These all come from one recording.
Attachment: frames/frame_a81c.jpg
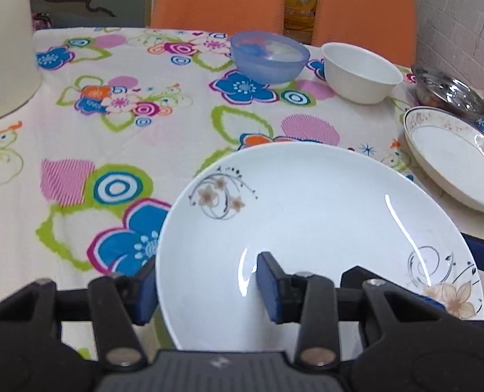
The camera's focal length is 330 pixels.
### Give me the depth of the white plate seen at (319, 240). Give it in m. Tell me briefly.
It's about 0.181m away.

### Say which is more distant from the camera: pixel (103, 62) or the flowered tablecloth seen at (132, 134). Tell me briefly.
It would be pixel (103, 62).

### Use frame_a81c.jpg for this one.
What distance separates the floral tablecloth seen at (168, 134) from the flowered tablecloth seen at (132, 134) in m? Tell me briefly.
Best guess: 0.033m.

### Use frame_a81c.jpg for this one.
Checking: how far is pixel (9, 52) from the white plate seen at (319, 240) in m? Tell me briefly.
approx 0.331m

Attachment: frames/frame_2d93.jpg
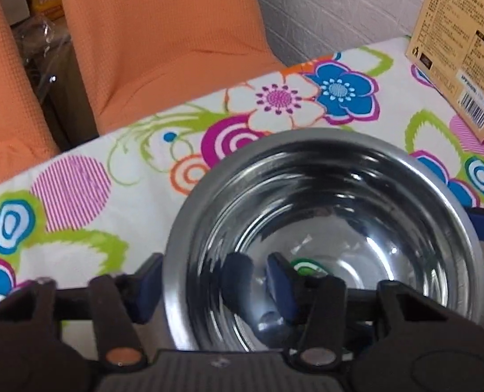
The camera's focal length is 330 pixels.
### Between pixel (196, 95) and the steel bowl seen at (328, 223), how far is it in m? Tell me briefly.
The distance is about 0.475m.

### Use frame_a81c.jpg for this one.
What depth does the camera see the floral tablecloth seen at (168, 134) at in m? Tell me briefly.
It's about 0.297m away.

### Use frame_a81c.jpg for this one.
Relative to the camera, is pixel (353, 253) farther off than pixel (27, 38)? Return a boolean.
False

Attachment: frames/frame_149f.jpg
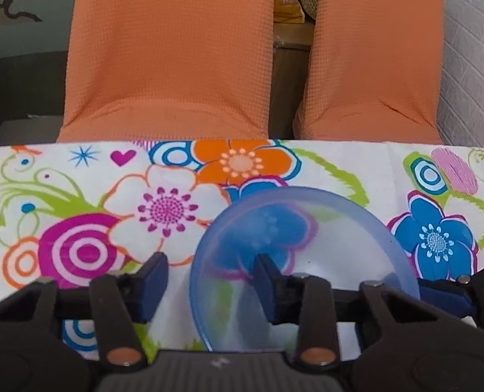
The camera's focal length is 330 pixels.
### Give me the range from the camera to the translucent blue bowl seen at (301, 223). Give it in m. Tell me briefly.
That's 0.152m.

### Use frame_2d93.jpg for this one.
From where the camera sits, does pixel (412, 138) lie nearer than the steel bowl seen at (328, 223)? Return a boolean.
False

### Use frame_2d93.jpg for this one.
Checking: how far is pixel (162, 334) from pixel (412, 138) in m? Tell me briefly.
About 0.215m, straight-line.

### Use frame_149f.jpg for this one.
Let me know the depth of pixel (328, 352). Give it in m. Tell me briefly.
The camera is 0.064m from pixel (328, 352).

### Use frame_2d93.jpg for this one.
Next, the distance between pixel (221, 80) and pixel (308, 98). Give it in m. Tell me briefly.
Around 0.407m, point to point.

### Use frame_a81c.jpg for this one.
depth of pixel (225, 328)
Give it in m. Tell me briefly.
Pixel (225, 328) sits about 0.140m away.

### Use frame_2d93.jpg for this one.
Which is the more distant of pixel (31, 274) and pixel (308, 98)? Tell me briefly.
That would be pixel (308, 98).

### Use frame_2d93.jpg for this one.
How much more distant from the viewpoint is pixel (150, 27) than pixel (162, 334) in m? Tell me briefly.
Pixel (150, 27) sits 0.393m further back.

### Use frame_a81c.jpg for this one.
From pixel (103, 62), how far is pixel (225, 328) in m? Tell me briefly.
0.375m or so.

